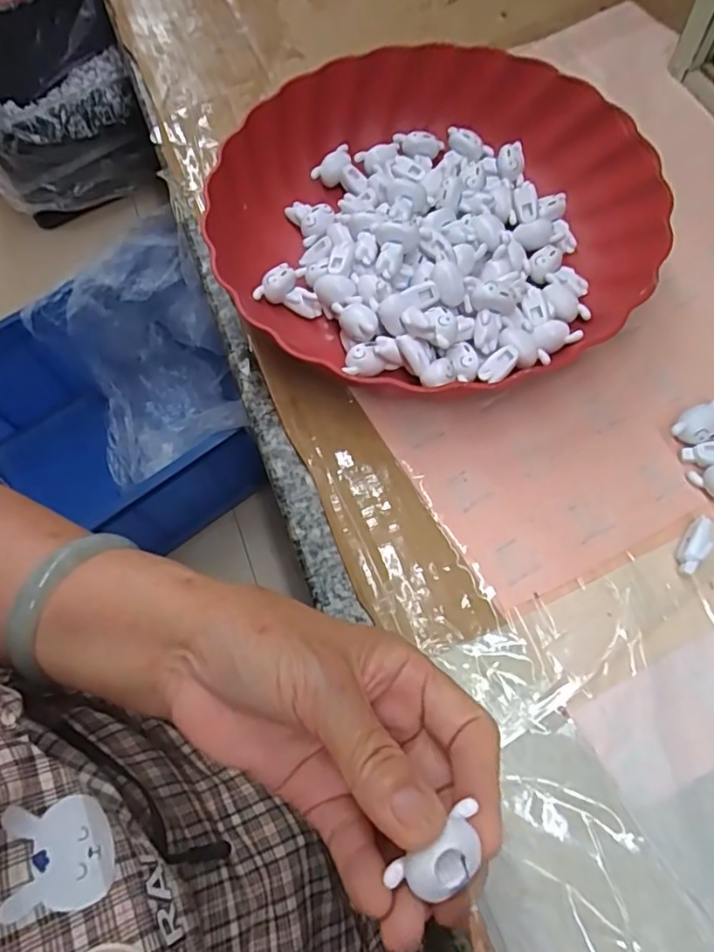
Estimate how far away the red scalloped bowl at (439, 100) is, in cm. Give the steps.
Edge pixels: (204, 217), (671, 217)
Actual size: about 27.3 cm
Size in the image = 671 - 204 = 467 px
Focal length: about 590 px
Distance = focal length * actual size / size in the image = 590 * 27.3 / 467 = 34.5 cm
